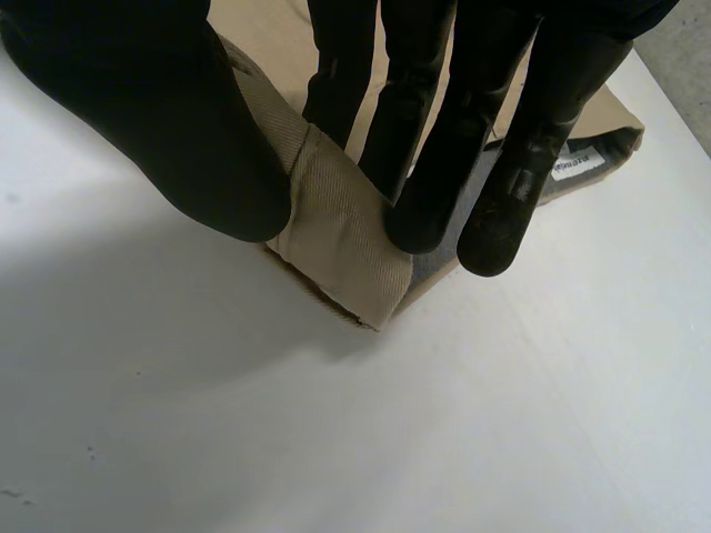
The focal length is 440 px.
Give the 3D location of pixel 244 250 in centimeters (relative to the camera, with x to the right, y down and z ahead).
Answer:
(-3.8, -0.4, 15.6)

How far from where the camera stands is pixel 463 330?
0.639ft

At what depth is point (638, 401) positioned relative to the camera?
24.4 cm

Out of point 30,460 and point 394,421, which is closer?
point 30,460

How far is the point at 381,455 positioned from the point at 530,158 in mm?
108

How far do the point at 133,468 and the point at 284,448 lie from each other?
43mm

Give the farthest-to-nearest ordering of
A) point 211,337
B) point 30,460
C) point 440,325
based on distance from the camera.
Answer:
point 440,325 → point 211,337 → point 30,460

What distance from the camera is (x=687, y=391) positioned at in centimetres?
27.8

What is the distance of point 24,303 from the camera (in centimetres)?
11.9

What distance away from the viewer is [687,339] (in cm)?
30.7

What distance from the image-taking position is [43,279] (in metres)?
0.12

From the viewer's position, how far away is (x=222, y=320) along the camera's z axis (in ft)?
0.47

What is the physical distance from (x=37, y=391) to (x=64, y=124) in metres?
0.09

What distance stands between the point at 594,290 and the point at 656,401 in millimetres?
72

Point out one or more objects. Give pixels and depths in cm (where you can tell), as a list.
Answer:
- tan fabric shorts (339,238)
- small white sewn-in label (578,166): 32.1 cm

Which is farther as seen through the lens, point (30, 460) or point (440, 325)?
point (440, 325)

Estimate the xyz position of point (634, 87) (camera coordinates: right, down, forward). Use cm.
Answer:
(34.5, -21.4, 52.8)

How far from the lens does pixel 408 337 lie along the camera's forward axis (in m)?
0.18
